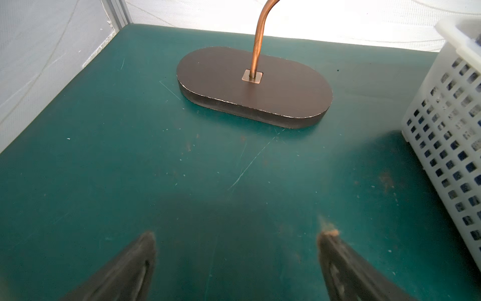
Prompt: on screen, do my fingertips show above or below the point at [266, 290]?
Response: above

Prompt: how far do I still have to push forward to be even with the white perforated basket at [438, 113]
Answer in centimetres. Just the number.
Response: 9.4

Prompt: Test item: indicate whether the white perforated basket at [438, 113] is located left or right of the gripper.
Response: right

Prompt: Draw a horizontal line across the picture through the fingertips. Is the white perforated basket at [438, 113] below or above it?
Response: above

